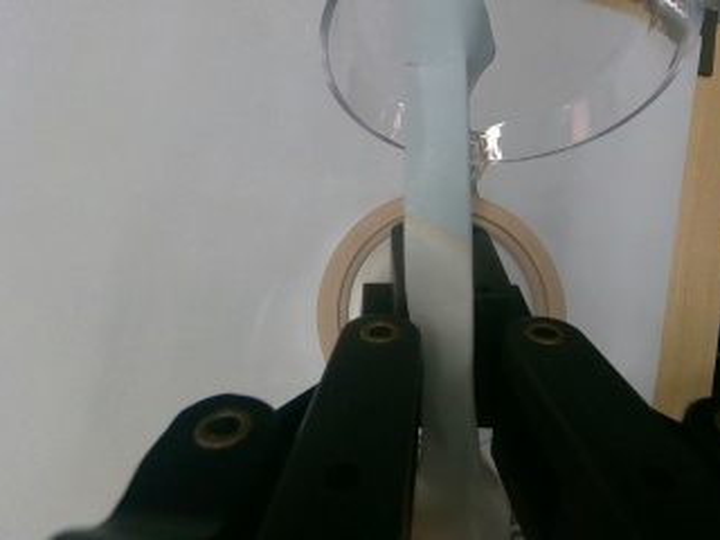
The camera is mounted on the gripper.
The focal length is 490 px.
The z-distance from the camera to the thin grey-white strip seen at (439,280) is eighty-eight millimetres.
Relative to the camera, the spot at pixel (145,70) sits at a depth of two hundred fifty-eight millimetres.
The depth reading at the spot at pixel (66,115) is two hundred fifty-four millimetres.
